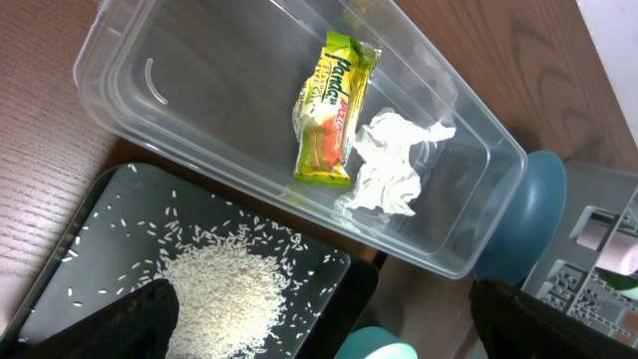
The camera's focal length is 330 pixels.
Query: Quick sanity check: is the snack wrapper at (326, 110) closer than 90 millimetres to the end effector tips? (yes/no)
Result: no
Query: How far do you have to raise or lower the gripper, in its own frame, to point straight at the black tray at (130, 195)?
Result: 42 millimetres down
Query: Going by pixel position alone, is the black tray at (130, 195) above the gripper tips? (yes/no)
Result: yes
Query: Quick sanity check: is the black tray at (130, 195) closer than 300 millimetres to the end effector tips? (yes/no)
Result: yes
